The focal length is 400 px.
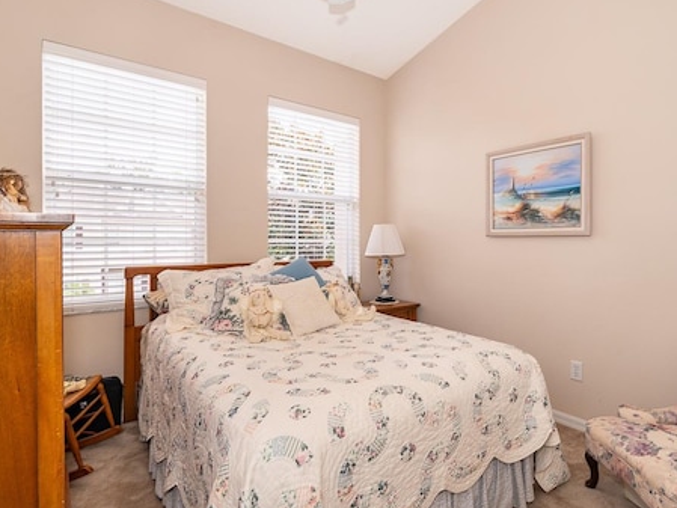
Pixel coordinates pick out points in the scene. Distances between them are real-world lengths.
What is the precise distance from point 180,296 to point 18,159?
1184 mm

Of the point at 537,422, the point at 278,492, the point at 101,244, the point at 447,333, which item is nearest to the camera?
the point at 278,492

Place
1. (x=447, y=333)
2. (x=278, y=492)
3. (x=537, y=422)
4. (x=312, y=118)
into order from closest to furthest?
(x=278, y=492) → (x=537, y=422) → (x=447, y=333) → (x=312, y=118)

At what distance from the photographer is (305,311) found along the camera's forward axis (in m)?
2.32

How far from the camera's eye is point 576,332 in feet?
8.27

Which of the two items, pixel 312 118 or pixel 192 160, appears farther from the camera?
pixel 312 118

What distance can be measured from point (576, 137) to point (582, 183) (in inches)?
11.7

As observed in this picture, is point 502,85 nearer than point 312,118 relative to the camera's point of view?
Yes

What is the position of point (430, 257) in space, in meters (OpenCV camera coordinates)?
(0.85, 0.02, 3.57)

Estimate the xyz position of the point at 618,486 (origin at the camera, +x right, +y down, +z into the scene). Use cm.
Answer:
(143, 117, 193)

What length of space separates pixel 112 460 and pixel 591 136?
3.42m

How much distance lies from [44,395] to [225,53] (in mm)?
2885

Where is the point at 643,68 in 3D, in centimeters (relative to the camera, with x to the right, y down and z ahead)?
(177, -108, 212)

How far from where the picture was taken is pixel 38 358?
2.91 feet

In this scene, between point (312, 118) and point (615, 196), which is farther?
point (312, 118)

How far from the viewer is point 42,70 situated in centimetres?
252

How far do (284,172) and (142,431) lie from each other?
210 cm

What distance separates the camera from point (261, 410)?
1284 millimetres

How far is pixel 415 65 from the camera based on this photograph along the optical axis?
3650 millimetres

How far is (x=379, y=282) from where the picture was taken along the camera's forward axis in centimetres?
402

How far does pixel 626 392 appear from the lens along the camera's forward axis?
2292mm

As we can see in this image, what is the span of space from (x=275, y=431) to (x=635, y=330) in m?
2.23

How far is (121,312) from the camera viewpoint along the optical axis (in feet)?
9.17
